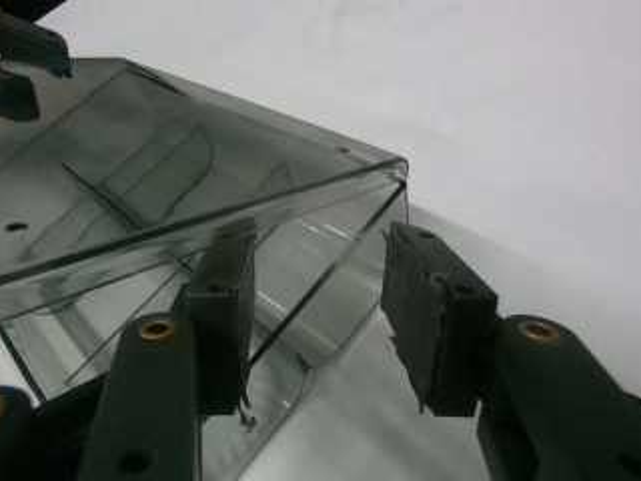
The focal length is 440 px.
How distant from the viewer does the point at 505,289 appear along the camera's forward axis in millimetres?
159

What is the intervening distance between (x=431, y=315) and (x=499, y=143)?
0.144 m

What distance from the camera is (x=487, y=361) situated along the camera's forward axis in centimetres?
7.5

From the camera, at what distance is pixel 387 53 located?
26.0 centimetres

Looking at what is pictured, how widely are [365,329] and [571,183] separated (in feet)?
0.329

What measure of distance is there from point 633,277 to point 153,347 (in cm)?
15.6

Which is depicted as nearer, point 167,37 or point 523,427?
point 523,427

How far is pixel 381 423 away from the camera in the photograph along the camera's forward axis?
141 mm

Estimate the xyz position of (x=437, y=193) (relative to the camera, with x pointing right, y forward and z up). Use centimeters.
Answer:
(4.9, 19.0, 2.0)

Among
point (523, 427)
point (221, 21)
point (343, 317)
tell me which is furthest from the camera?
point (221, 21)

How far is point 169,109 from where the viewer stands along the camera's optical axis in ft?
0.724

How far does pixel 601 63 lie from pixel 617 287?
0.121 metres

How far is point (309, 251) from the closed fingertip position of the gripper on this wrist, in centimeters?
7.2

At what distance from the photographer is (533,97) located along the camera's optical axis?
0.212m

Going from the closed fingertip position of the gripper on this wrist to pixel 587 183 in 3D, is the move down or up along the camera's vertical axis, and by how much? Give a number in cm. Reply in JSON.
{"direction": "up", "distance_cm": 2.9}

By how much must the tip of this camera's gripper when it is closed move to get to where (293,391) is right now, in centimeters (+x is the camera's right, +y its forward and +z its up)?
(-0.7, 3.7, -4.6)

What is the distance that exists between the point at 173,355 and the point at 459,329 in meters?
0.047

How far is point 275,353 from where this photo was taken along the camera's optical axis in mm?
156

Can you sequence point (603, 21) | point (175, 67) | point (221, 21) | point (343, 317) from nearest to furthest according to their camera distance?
point (343, 317), point (603, 21), point (175, 67), point (221, 21)

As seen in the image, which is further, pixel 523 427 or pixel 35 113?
pixel 35 113

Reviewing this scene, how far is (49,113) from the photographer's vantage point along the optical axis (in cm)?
20.5

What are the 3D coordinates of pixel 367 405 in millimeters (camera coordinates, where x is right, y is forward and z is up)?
(15, 145, -54)

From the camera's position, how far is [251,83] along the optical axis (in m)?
0.274

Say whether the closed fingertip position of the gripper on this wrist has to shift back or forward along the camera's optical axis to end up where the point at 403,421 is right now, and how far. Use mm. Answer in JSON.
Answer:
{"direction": "forward", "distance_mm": 27}

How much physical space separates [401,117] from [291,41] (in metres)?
0.117

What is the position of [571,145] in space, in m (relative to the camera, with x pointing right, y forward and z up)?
(0.104, 0.191, 0.040)
